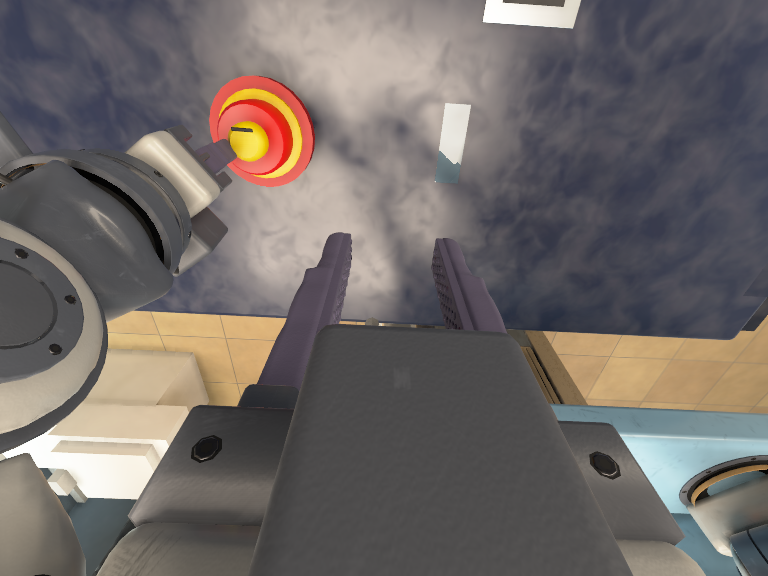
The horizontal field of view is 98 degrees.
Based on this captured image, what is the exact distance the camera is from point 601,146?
34.1 cm

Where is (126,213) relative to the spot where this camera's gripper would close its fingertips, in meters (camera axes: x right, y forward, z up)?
(-0.107, -0.035, 0.011)

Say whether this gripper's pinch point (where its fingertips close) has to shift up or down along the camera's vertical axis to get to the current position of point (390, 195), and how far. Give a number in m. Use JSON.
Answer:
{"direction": "up", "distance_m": 0.084}

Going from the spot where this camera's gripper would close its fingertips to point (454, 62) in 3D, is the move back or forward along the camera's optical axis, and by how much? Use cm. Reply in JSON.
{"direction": "forward", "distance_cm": 13.7}

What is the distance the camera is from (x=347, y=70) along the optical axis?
308 mm

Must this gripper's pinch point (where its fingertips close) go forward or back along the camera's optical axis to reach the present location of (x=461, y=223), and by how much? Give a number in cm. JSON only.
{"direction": "forward", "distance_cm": 21.9}

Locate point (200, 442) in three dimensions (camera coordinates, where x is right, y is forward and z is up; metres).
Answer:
(-0.031, 0.056, -0.026)

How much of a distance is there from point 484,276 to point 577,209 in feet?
0.415

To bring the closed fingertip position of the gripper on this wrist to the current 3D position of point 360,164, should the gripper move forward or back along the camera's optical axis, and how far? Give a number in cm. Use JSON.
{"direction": "forward", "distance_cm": 18.5}

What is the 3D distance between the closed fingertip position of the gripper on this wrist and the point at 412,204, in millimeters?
223

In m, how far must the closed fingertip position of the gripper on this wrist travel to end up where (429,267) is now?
0.256

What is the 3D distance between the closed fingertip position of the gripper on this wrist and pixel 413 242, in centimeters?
23.7

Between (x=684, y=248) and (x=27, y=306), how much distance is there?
0.554 meters

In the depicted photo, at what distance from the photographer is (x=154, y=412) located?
1.416m

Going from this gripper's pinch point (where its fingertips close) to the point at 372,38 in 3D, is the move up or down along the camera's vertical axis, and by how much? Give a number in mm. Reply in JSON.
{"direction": "up", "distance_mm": 203}

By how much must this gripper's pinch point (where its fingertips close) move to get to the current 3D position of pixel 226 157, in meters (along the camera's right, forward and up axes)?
(-0.130, 0.097, 0.085)

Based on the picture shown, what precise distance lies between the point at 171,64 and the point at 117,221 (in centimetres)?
27.2

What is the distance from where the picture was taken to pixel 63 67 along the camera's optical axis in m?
0.309

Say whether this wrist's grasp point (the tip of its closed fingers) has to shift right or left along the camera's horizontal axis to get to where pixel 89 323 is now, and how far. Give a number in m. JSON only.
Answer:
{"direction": "left", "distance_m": 0.093}

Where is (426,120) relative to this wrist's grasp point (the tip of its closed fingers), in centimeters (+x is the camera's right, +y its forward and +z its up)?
(3.8, 16.2, 14.7)
